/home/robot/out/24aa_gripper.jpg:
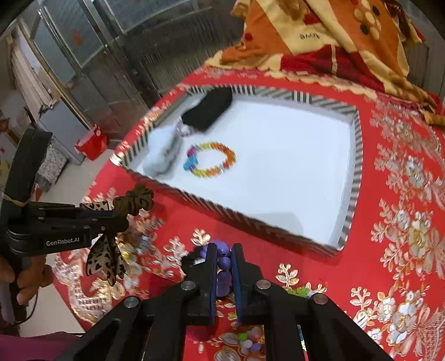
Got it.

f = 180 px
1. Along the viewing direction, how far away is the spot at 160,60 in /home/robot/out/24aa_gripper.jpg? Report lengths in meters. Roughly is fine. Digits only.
0.86
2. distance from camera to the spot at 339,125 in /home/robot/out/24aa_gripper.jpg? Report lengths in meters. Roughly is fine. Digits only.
0.24
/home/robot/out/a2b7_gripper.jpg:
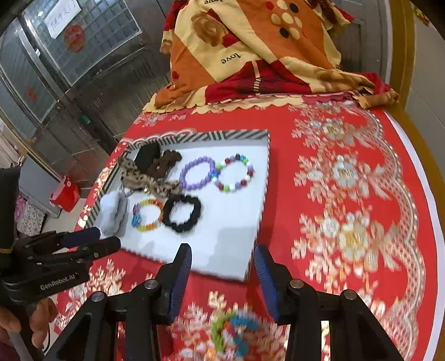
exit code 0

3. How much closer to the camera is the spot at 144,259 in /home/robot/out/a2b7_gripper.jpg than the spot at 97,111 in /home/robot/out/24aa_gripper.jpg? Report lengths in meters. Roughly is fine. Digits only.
1.41
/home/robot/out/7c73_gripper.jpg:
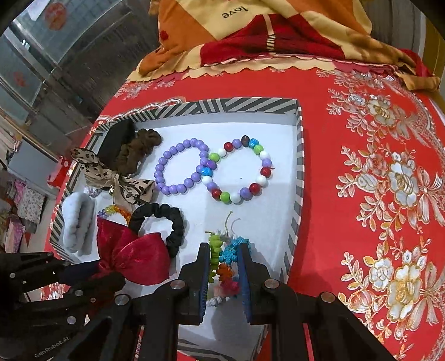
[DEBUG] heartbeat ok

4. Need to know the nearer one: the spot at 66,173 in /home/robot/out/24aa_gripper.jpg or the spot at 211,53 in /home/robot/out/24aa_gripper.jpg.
spot at 211,53 in /home/robot/out/24aa_gripper.jpg
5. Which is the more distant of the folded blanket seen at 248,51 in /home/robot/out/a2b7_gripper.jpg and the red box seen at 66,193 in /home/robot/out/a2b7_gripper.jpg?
red box
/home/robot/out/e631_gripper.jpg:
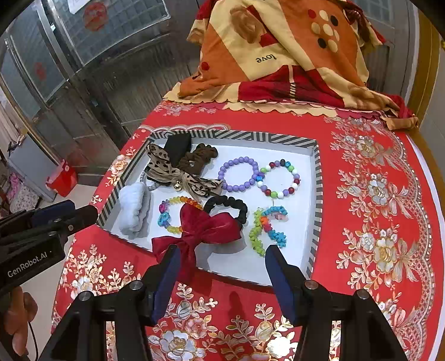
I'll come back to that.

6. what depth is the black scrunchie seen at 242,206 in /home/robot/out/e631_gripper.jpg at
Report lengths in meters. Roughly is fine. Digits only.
0.25
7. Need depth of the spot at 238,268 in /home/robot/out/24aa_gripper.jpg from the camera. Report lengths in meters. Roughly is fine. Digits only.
0.08
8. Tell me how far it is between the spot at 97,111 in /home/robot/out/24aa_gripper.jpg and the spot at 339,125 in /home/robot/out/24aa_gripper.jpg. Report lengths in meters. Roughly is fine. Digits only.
2.27
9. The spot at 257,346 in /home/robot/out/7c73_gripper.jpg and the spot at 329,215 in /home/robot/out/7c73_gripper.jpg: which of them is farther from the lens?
spot at 329,215 in /home/robot/out/7c73_gripper.jpg
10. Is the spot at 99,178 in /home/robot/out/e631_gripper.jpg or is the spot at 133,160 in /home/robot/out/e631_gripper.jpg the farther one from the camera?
spot at 99,178 in /home/robot/out/e631_gripper.jpg
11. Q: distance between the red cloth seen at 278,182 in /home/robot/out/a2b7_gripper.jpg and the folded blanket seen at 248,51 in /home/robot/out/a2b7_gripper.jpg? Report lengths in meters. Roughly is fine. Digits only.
0.41
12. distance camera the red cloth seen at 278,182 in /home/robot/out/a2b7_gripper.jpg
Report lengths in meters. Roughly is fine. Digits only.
0.27
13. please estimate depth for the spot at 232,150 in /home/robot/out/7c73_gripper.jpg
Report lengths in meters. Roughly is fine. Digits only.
0.19
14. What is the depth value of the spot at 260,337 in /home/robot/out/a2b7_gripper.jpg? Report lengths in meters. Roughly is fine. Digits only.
0.15
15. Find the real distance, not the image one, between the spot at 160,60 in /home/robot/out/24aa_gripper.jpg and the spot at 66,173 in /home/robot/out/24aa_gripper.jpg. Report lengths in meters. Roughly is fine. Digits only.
2.62
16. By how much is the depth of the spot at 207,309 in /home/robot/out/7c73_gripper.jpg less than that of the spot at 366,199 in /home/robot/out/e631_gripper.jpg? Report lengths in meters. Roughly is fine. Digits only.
0.10
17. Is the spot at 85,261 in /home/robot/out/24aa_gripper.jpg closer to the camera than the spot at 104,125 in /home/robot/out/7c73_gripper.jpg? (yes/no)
yes
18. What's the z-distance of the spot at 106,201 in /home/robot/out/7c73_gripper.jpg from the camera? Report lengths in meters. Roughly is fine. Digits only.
0.22
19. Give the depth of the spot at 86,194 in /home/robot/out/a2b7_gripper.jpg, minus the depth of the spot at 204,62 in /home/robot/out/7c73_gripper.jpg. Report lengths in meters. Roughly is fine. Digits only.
1.55
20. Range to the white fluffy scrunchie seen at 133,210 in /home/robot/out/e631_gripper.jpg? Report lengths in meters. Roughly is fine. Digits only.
0.25
